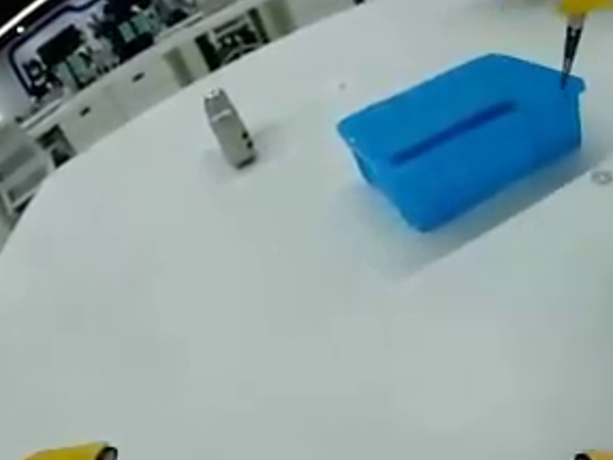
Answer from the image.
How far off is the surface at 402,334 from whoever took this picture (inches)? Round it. Depth: 10in.
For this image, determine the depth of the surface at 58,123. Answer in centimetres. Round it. Approximately 245cm.
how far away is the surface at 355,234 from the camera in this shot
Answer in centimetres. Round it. Looks like 33cm.
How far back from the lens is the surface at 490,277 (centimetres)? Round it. Approximately 25cm.
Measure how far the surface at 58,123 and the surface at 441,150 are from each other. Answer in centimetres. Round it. Roughly 280cm.
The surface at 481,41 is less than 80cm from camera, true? Yep.
